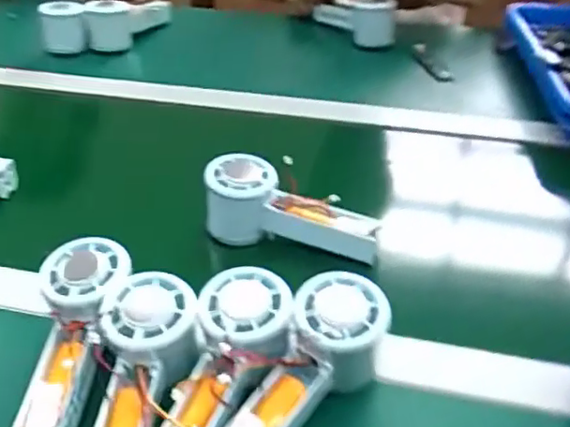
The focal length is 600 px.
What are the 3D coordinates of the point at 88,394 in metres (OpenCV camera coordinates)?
(-0.119, 0.110, 0.367)

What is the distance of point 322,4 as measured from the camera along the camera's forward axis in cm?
90.1

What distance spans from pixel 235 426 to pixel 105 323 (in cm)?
9.6

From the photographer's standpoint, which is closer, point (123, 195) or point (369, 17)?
point (369, 17)

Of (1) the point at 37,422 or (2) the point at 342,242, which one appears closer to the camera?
(1) the point at 37,422

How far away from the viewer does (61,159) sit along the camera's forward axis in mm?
1059

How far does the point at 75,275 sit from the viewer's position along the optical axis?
1.281 ft

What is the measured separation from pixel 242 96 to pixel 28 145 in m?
0.520

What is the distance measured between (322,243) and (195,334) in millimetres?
167

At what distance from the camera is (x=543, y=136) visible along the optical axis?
650 millimetres

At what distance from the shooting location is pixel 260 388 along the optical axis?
348 mm

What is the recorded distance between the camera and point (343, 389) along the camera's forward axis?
38.8 cm

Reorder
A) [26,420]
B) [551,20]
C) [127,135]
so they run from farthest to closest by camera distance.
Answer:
[127,135] > [551,20] > [26,420]

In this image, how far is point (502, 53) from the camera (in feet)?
2.734

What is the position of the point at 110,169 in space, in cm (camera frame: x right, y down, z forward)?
(-30.9, -7.9, 106.9)

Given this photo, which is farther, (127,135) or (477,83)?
(127,135)

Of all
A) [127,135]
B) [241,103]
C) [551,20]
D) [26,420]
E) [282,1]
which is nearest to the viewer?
[26,420]

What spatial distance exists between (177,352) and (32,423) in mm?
87

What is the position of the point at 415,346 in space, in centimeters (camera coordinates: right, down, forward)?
(9.0, 9.2, 41.7)

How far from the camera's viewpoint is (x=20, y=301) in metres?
0.458

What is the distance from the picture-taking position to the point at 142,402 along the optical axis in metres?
0.346

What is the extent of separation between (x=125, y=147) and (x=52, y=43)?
0.213 metres

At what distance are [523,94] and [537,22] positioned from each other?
10.9 cm
